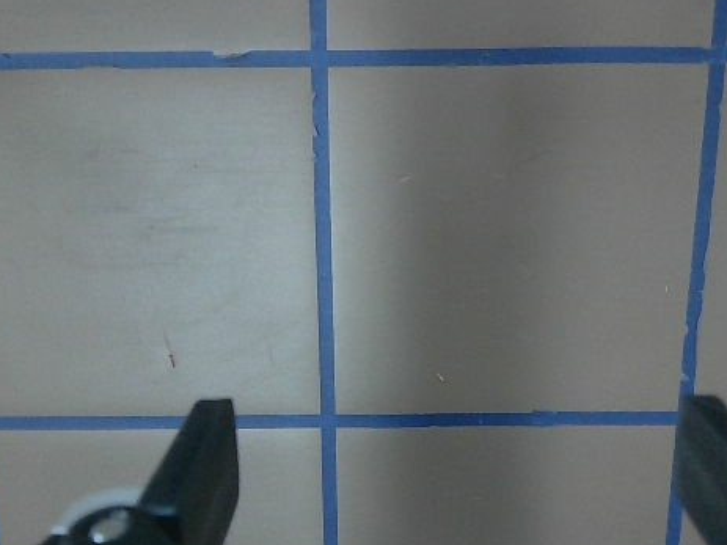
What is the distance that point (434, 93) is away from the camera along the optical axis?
0.439m

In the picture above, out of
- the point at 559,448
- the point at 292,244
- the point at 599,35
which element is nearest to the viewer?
the point at 599,35

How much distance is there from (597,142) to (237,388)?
0.927 feet

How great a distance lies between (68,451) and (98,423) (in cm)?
3.1

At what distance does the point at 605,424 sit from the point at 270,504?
23.6 centimetres

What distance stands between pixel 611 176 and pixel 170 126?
0.899ft

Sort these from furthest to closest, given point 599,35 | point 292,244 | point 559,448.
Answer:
1. point 559,448
2. point 292,244
3. point 599,35

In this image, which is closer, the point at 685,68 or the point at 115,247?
the point at 685,68

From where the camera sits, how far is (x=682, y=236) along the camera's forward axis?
1.492 ft

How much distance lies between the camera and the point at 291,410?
1.650 ft

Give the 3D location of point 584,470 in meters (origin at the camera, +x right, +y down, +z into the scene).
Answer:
(0.152, 0.136, 0.504)

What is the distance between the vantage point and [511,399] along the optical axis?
492 millimetres

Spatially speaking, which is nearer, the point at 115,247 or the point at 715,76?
the point at 715,76

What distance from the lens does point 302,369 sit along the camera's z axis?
0.494m

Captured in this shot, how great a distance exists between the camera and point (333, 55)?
17.15 inches

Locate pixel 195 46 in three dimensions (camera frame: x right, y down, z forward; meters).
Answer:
(-0.100, -0.135, 0.439)

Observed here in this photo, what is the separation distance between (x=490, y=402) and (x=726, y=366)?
6.19 inches

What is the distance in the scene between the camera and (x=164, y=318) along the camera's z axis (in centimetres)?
48.9

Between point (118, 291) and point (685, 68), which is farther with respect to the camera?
point (118, 291)

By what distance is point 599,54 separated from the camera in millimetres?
427

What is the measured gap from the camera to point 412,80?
0.437 meters

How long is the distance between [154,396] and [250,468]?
0.082m

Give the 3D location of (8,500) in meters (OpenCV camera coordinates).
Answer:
(-0.246, 0.158, 0.533)
